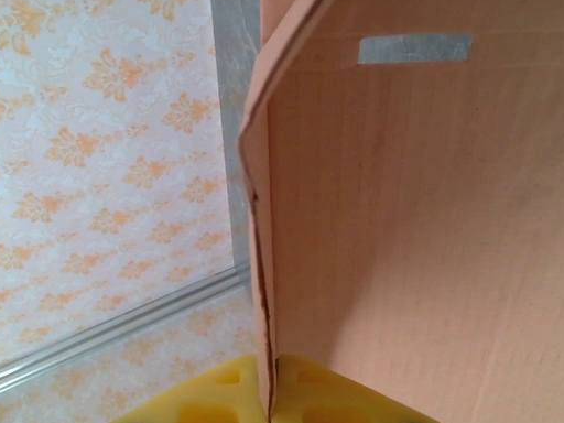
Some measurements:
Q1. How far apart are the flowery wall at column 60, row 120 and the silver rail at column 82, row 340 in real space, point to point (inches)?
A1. 18.6 inches

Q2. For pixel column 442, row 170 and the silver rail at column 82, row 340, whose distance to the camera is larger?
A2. The silver rail at column 82, row 340

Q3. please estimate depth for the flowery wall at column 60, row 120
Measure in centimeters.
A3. 40.8 centimeters

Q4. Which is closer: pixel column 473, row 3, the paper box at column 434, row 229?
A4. Pixel column 473, row 3

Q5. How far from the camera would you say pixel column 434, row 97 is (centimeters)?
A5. 9.6 centimeters

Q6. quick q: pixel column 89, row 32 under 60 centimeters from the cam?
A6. Yes

